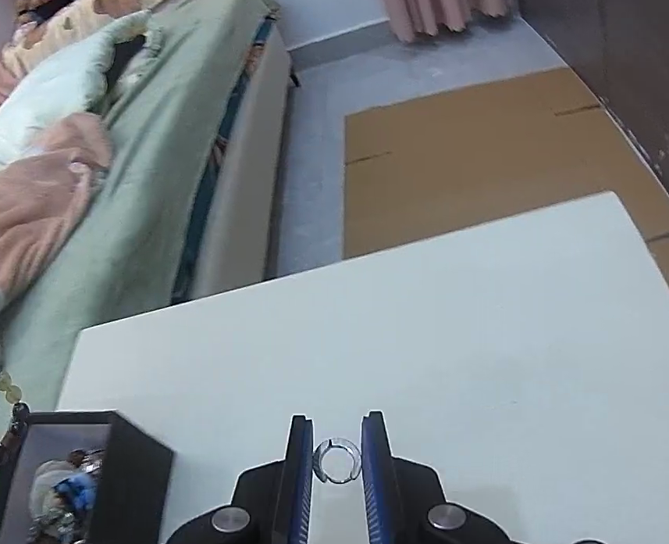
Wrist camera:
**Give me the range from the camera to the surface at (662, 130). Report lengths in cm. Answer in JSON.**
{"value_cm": 74.7}

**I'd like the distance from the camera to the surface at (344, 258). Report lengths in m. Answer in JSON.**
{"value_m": 0.988}

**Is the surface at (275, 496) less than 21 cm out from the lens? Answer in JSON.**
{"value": true}

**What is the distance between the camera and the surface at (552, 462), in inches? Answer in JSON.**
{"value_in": 7.7}

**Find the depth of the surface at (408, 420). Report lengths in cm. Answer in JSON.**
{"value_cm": 24.0}

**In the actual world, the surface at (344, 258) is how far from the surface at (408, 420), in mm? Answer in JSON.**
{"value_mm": 756}

